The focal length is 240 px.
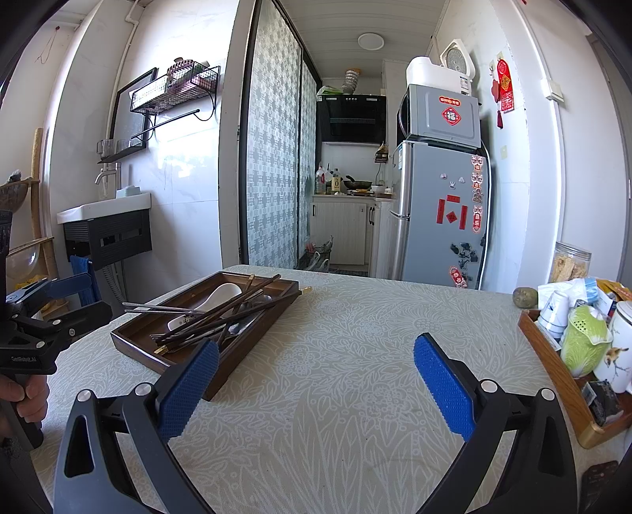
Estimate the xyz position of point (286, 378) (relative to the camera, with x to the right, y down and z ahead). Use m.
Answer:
(-0.032, 0.120, 0.241)

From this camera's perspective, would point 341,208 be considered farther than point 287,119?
Yes

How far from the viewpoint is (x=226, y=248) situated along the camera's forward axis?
884mm

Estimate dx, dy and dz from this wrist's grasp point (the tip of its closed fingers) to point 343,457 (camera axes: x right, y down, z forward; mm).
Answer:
(21, 114, 19)

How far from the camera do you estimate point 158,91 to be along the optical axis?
22.10 inches

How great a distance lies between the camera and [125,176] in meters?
0.856

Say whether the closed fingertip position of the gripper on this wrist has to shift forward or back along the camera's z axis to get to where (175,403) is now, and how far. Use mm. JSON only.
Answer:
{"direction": "back", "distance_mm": 66}

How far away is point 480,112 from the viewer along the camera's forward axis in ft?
2.616

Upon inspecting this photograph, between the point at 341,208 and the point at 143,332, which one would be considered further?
the point at 341,208

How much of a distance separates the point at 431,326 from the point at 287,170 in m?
1.539

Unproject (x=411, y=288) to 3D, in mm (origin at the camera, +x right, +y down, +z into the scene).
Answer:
(208, 45, 494)

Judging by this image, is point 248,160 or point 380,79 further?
point 380,79

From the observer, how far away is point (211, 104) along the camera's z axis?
68.0 cm

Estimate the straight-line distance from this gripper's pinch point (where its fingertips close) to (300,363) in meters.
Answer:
0.160

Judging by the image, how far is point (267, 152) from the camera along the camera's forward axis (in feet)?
4.096

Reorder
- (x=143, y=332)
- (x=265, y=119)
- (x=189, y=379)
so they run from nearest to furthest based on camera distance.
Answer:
(x=189, y=379), (x=143, y=332), (x=265, y=119)

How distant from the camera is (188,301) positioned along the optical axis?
1.263ft

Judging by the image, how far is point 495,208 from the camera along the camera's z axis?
0.816 m

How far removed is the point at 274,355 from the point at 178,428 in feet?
0.743

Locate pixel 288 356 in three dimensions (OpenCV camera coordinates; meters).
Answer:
(-0.033, 0.108, 0.279)

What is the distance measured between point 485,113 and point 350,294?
3.638 feet

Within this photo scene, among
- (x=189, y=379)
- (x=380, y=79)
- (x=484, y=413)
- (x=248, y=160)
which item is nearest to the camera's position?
(x=484, y=413)

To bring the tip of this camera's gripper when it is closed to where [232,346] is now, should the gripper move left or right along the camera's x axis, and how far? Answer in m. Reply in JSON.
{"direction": "left", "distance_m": 0.093}

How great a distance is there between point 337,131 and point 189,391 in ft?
9.246

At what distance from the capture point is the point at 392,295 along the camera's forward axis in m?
0.459

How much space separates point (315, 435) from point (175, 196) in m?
0.959

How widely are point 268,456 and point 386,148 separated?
241.6 centimetres
